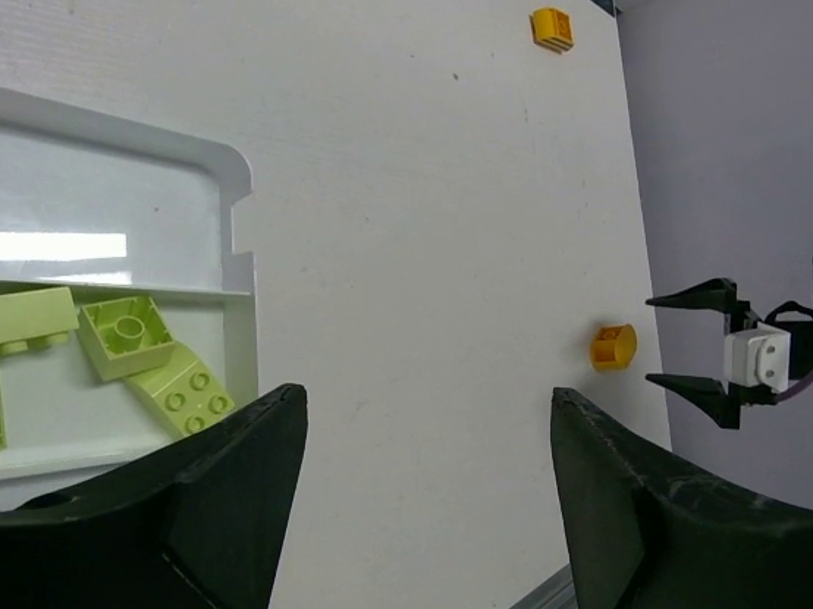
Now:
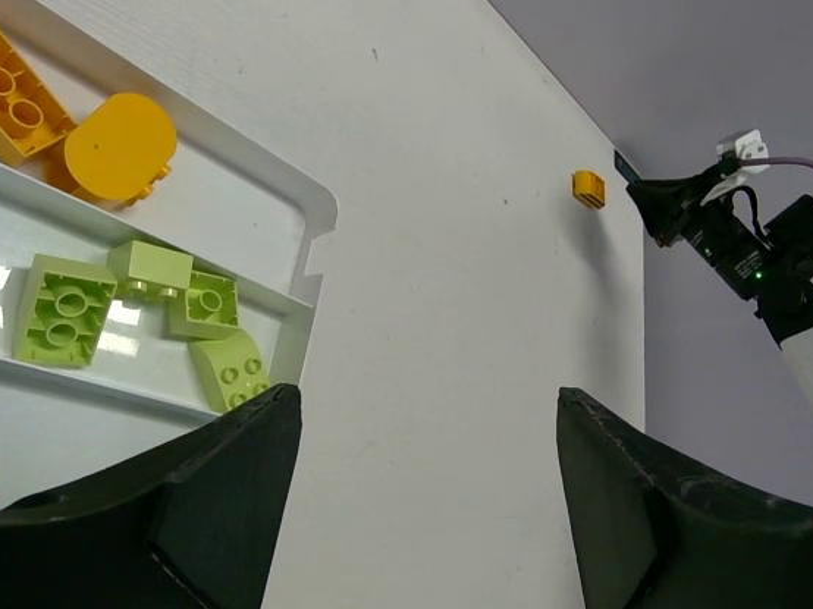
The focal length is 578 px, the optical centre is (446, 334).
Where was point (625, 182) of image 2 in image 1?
[595, 5]
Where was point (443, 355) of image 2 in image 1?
[421, 283]
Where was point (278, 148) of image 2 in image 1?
[156, 103]
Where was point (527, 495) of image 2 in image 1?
[540, 395]
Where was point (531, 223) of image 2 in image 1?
[492, 94]
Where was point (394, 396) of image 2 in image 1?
[375, 348]
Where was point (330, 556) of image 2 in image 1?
[347, 531]
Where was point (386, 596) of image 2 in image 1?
[415, 545]
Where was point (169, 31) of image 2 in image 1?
out of view
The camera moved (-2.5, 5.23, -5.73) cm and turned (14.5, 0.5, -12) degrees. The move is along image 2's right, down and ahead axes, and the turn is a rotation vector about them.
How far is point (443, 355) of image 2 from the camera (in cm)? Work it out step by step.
In image 1: (421, 283)
Lens distortion: small
Corrected for the turn = (421, 283) rotated by (-14.5, -0.5, 12) degrees = (412, 425)
Shift in y = 425 - 355 = 70 px
Pixels from centre = 425 - 334 = 91 px
Depth = (focal length * move down - pixels from centre * move ahead) / shift = (578 * 5.23 - 91 * (-5.73)) / 70 = (3022.94 - (-521.43)) / 70 = 3544.37 / 70 = 50.6 cm
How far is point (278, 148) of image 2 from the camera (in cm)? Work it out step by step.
In image 1: (156, 103)
Lens distortion: small
Corrected for the turn = (156, 103) rotated by (-14.5, -0.5, 12) degrees = (208, 208)
Shift in x = 208 - 278 = -70 px
Pixels from centre = 208 - 446 = -238 px
Depth = (focal length * move right - pixels from centre * move ahead) / shift = (578 * (-2.5) - (-238) * (-5.73)) / (-70) = (-1445 - 1363.74) / (-70) = -2808.74 / (-70) = 40.1 cm
